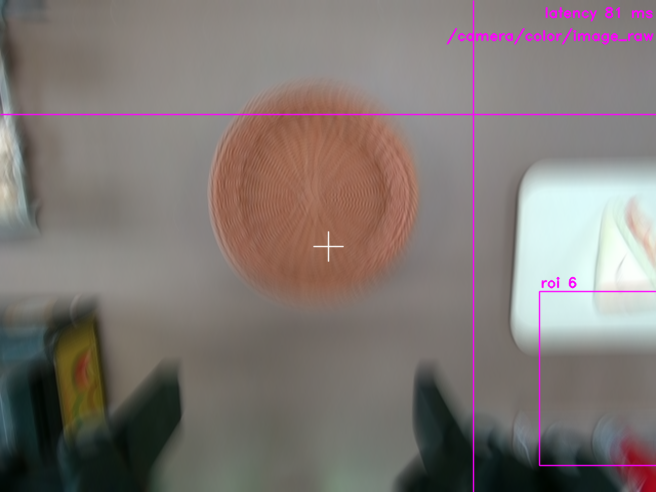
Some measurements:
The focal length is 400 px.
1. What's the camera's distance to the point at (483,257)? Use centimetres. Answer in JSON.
{"value_cm": 62.0}
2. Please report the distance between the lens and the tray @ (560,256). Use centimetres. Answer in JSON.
{"value_cm": 61.6}
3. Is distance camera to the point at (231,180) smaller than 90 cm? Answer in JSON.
{"value": true}
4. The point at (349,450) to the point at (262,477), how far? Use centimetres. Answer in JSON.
{"value_cm": 16.0}
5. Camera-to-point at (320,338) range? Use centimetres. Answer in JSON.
{"value_cm": 64.8}
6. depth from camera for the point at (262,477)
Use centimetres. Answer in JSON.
{"value_cm": 69.4}
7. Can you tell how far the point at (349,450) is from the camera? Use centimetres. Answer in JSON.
{"value_cm": 68.2}
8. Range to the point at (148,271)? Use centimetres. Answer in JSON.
{"value_cm": 63.4}
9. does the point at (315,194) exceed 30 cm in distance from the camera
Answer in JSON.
{"value": true}
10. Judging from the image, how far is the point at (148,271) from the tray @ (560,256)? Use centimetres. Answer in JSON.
{"value_cm": 65.0}
